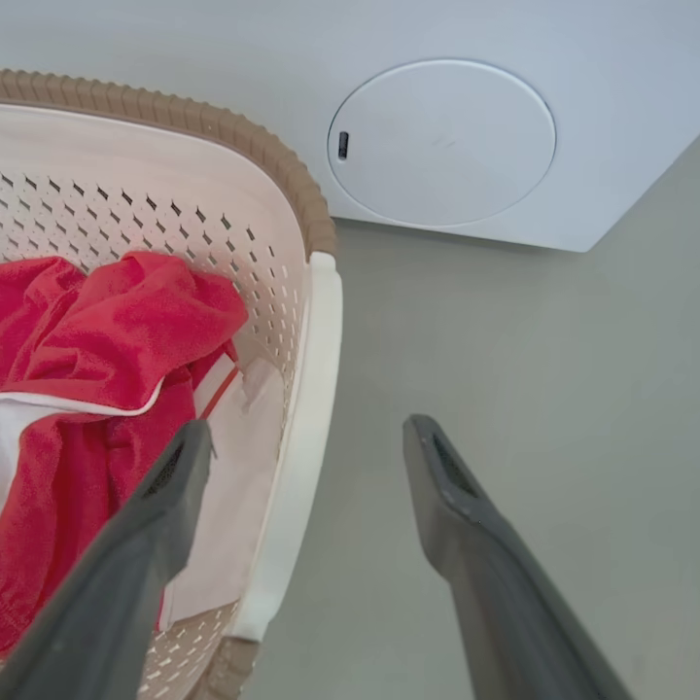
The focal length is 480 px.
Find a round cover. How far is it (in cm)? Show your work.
Location: (446, 147)
Opposite edges: (327, 143), (556, 143)
Size in the image = 556 - 327 = 229 px
True size: about 10.5 cm
Depth = focal length * true size / size in the image = 480 * 10.5 / 229 = 22.0 cm
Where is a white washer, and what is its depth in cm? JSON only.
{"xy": [601, 58], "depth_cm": 16.8}
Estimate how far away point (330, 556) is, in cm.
25.3
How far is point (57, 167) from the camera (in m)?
0.215
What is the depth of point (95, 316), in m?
0.204
